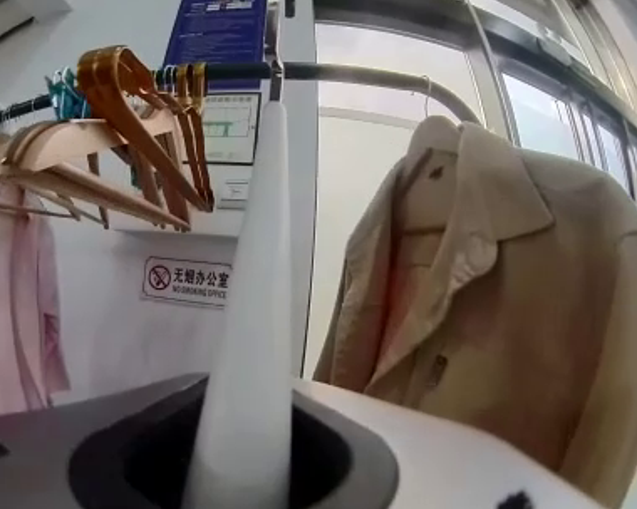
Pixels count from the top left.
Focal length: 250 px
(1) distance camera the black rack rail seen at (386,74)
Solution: 12.3 in.
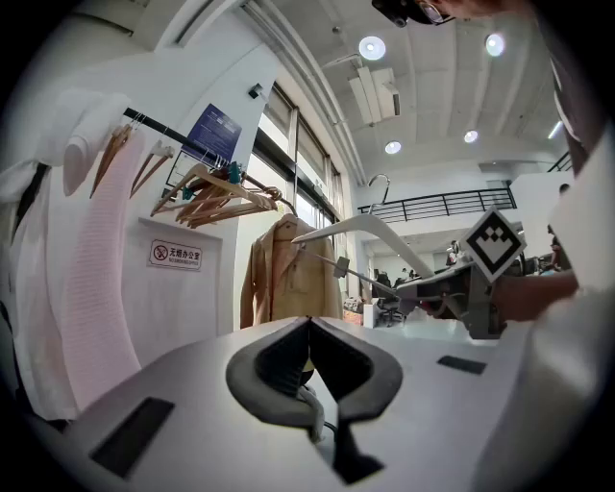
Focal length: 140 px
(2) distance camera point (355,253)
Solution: 139.6 in.
